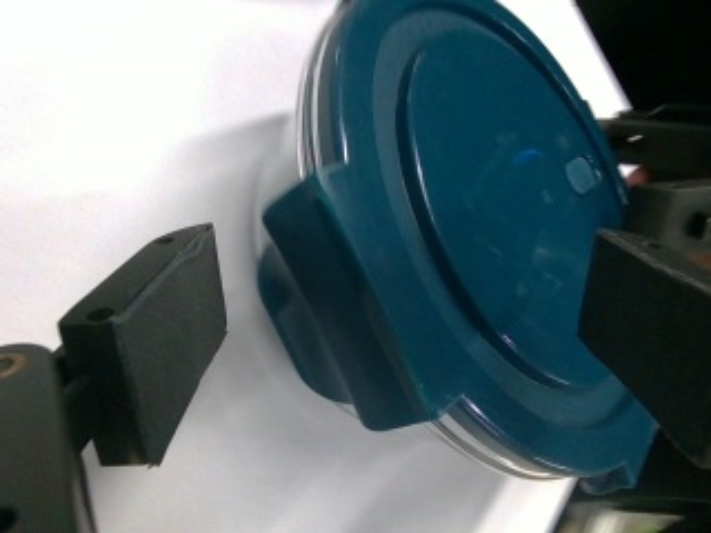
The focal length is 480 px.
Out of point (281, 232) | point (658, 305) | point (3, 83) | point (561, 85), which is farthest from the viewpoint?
point (561, 85)

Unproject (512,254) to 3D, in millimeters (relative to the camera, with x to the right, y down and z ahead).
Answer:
(37, -3, 113)

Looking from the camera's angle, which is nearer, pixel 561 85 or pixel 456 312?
pixel 456 312

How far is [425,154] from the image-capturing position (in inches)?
4.11

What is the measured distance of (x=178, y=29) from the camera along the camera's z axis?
6.24 inches

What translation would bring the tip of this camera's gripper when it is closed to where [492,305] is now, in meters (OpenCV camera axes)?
(0.023, 0.013, 0.001)

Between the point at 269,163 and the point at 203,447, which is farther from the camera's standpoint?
the point at 269,163

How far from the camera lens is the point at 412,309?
0.09 meters

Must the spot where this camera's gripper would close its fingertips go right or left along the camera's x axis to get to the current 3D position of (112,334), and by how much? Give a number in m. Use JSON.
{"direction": "left", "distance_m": 0.039}

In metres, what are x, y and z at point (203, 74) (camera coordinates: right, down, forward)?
(-0.050, -0.063, 0.160)

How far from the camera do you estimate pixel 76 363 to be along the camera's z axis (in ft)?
0.21

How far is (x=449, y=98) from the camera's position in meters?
0.12

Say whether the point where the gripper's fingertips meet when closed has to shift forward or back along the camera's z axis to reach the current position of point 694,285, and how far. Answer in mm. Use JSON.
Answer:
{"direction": "back", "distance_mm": 37}

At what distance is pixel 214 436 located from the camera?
5.02 inches

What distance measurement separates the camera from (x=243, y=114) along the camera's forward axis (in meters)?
0.17

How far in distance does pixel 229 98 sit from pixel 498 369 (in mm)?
123

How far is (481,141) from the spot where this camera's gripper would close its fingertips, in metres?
0.04

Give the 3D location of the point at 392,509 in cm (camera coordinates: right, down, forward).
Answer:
(1.2, 8.0, 15.7)

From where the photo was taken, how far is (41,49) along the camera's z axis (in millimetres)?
128

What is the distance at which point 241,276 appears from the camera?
0.482 feet

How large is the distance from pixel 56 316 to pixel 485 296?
9.8 cm

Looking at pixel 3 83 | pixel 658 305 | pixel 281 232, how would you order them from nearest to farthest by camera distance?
pixel 658 305, pixel 281 232, pixel 3 83

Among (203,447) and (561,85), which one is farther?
(561,85)

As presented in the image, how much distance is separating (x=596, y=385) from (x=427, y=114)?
7.9 cm

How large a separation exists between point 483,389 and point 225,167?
10.4 centimetres

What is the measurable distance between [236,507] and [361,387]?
0.06 m
